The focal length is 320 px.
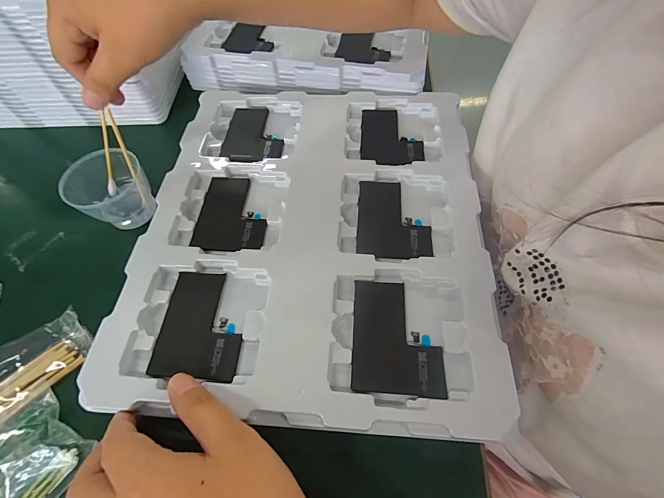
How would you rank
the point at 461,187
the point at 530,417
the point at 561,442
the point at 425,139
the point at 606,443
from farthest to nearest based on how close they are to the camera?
the point at 425,139, the point at 461,187, the point at 530,417, the point at 561,442, the point at 606,443

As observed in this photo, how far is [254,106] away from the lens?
35.4 cm

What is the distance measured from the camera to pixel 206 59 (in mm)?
367

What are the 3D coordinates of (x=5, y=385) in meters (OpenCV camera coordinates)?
(-0.234, 0.098, 0.229)

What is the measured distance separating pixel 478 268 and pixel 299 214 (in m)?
0.15

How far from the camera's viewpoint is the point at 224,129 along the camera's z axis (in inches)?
13.47

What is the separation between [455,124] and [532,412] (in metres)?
0.25

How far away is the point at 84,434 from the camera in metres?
0.21

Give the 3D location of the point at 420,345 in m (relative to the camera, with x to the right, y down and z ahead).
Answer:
(0.061, 0.067, 0.220)

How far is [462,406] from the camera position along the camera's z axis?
7.62 inches

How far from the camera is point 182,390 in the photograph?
0.19 m

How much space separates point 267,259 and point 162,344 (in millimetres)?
95

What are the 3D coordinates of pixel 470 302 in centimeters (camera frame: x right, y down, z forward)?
(9.8, 3.8, 22.7)

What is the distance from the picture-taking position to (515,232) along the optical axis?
0.750 feet

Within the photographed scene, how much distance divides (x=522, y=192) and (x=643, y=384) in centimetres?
12.2

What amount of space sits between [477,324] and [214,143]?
292mm

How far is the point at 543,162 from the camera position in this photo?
7.79 inches

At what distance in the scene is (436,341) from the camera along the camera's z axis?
0.730 ft

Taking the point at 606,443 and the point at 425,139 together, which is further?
the point at 425,139

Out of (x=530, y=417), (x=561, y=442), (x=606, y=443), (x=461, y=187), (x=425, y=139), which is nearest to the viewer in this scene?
(x=606, y=443)

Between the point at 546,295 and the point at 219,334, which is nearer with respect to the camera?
the point at 546,295

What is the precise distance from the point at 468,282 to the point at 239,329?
171mm

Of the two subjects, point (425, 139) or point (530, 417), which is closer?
point (530, 417)
